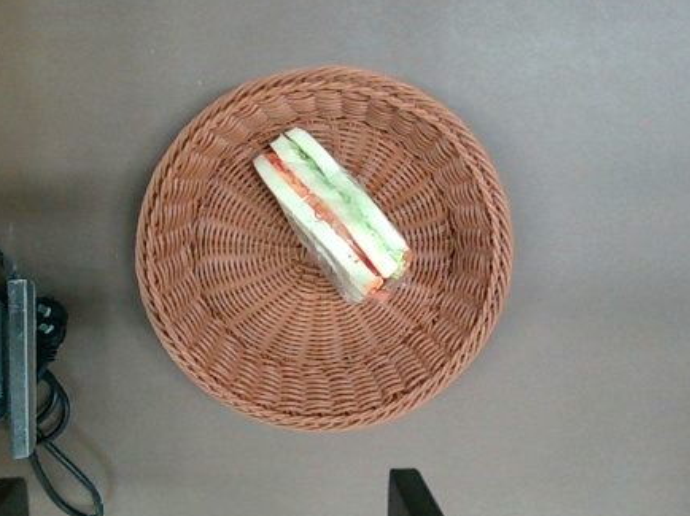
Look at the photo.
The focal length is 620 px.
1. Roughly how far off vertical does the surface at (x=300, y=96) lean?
31°
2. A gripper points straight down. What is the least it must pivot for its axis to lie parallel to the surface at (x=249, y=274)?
87°
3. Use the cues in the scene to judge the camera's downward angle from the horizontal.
75°
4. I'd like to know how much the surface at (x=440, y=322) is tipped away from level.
54°
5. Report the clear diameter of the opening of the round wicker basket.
0.272 metres
